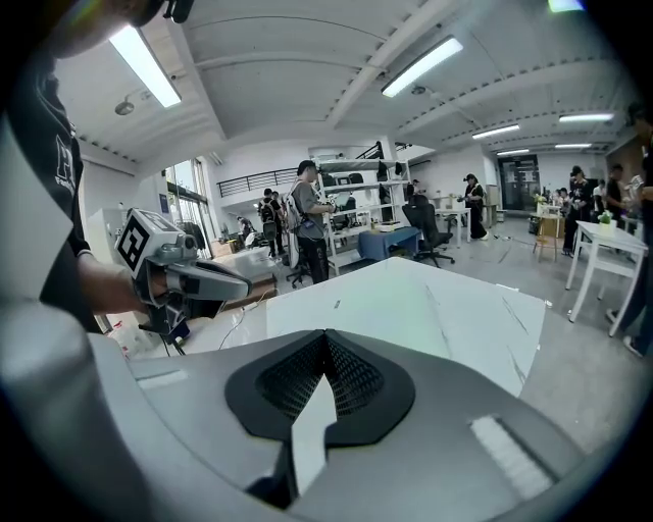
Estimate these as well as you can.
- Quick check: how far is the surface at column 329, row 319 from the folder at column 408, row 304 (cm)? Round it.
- around 25cm
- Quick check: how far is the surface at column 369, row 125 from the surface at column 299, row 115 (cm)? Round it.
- around 165cm
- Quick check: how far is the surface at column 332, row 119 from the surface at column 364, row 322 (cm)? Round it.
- around 337cm
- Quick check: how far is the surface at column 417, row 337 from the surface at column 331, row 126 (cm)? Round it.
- around 351cm
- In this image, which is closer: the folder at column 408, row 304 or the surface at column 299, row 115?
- the folder at column 408, row 304
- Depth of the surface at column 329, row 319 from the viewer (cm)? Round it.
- around 45cm
